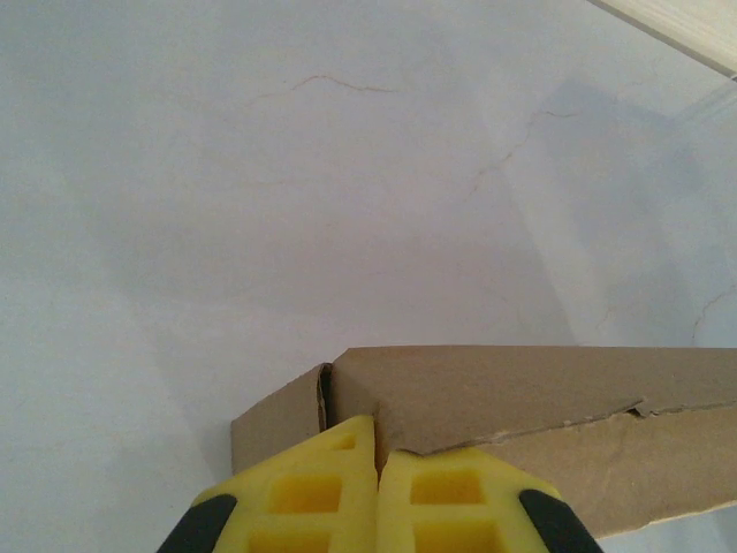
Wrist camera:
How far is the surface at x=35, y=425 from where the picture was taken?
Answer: 210 mm
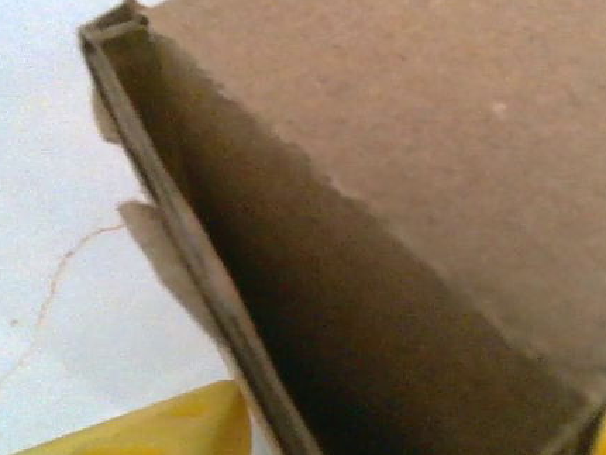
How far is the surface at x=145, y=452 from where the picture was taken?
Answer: 75 mm
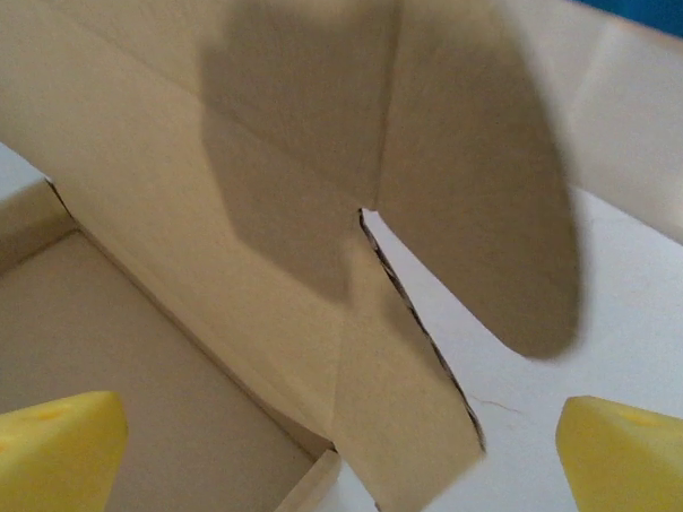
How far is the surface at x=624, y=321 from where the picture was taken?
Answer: 316 mm
